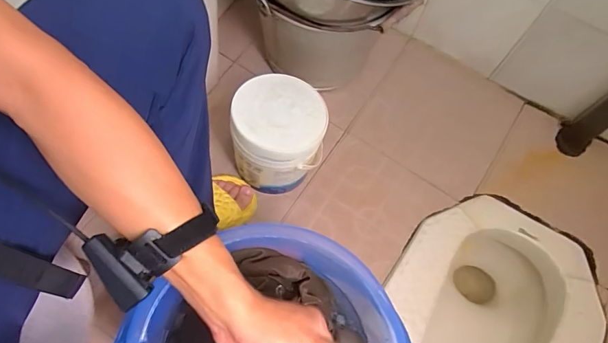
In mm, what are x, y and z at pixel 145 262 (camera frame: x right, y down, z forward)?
(-127, 72, 304)

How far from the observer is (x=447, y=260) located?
78.5 centimetres

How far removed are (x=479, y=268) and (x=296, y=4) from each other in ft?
2.311

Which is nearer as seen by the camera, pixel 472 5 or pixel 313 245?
pixel 313 245

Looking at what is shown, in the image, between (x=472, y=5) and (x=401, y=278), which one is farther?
(x=472, y=5)

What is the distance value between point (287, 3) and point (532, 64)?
0.542m

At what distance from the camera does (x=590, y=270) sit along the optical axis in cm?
79.7

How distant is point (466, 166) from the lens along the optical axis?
877mm

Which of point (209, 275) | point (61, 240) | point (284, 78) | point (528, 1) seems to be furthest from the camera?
point (528, 1)

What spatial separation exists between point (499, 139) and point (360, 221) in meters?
0.371

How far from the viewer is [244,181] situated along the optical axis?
77.7cm

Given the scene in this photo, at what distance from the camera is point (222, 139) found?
2.686 feet

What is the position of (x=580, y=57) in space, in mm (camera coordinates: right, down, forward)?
(521, -213, 803)

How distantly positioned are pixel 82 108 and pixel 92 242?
11.2 centimetres

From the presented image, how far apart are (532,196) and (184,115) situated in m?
0.798

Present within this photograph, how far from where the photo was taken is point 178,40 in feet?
1.230

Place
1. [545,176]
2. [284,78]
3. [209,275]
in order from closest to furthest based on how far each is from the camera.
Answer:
[209,275] < [284,78] < [545,176]

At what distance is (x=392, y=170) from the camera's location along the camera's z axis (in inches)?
33.54

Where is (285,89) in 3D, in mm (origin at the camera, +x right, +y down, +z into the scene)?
(-34, -138, 683)

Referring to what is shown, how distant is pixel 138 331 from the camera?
0.419 metres

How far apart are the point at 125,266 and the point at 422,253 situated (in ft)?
1.988

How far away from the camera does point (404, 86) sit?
912 millimetres
